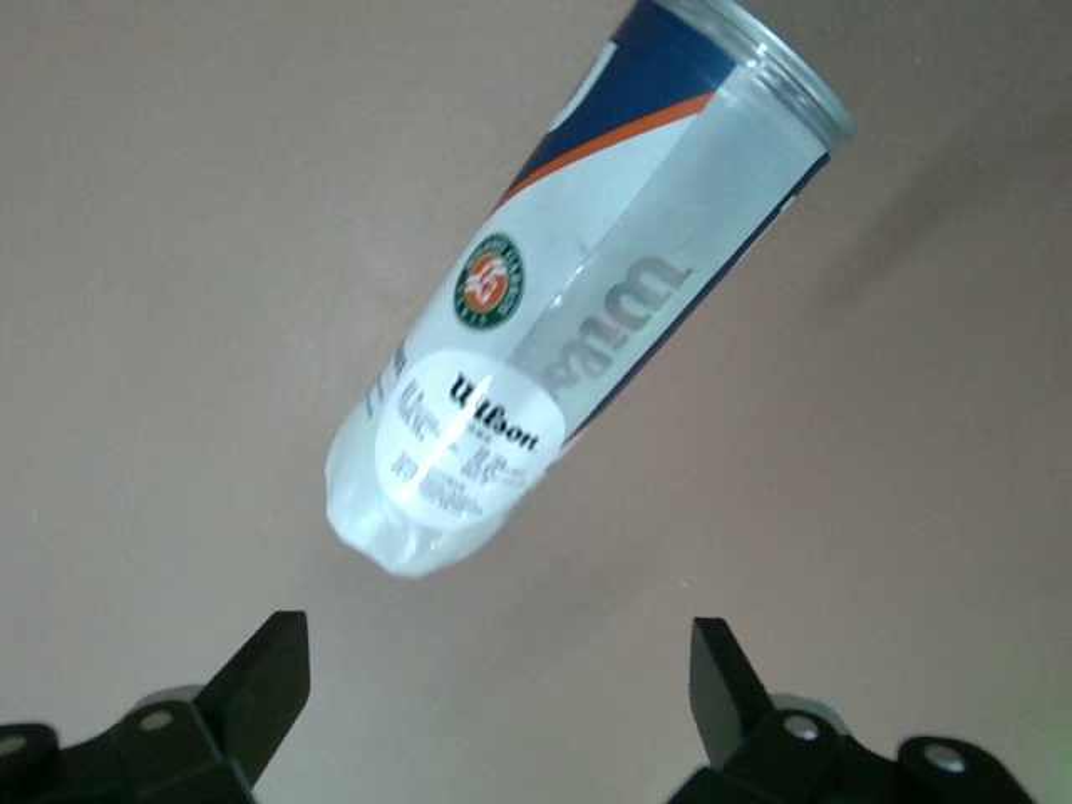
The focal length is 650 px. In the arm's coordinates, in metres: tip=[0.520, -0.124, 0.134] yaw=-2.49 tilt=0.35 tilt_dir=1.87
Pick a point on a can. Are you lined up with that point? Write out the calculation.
Can: pixel (697, 124)
Where the gripper would land: (539, 493)
Offset right in the picture ≈ 0.045 m
Offset up in the picture ≈ 0.122 m
Picture right, in the arm's axes = (cos(yaw), sin(yaw)) = (cos(-2.49), sin(-2.49)) = (-0.795, -0.606)
Picture up, in the arm's axes = (-sin(yaw), cos(yaw)) = (0.606, -0.795)
Move = offset right × picture right + offset up × picture up = 0.045 × (-0.795, -0.606) + 0.122 × (0.606, -0.795) = (0.038, -0.124) m
New position = tip + move = (0.520, -0.124) + (0.038, -0.124) = (0.558, -0.248) m
Distance to move = √(0.038² + (-0.124)²) = 0.130 m
Lined up (within 0.02 m)? 0.130 ≥ 0.02, so no
